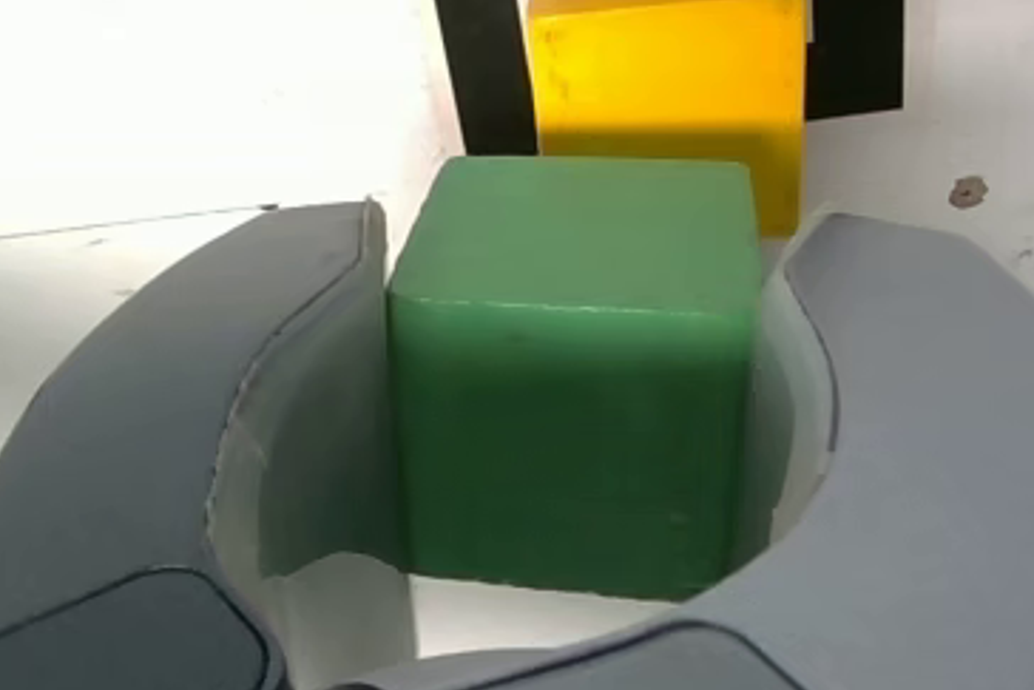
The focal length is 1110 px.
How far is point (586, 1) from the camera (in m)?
0.17
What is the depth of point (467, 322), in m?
0.11
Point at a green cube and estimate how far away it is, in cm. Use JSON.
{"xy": [572, 293], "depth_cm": 11.3}
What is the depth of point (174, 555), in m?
0.08
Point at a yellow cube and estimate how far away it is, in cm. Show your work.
Pixel: (666, 38)
Edge pixels: (532, 79), (802, 79)
Apparent size = 802 - 532 = 270 px
True size ≈ 3.9 cm
Depth = focal length × true size / apparent size = 1110 × 3.9 / 270 = 16.0 cm
